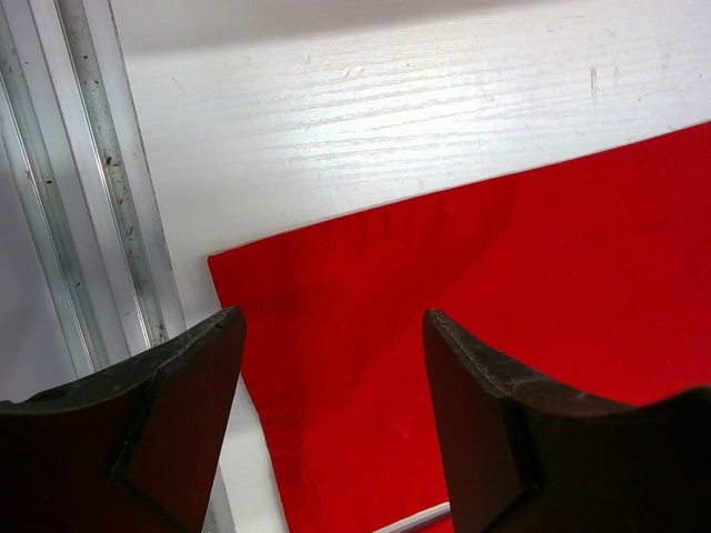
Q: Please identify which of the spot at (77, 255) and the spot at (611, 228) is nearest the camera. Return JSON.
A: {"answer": "spot at (77, 255)"}
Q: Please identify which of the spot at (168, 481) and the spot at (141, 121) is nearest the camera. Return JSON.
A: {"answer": "spot at (168, 481)"}
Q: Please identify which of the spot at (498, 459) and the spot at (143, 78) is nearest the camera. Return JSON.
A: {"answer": "spot at (498, 459)"}
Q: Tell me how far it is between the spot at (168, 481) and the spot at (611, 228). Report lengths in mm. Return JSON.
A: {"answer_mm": 249}
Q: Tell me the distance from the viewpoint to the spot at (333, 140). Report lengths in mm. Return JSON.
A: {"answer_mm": 194}
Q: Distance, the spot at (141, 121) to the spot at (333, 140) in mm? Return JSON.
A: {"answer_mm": 79}
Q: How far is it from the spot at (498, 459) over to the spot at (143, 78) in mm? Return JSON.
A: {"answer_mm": 180}
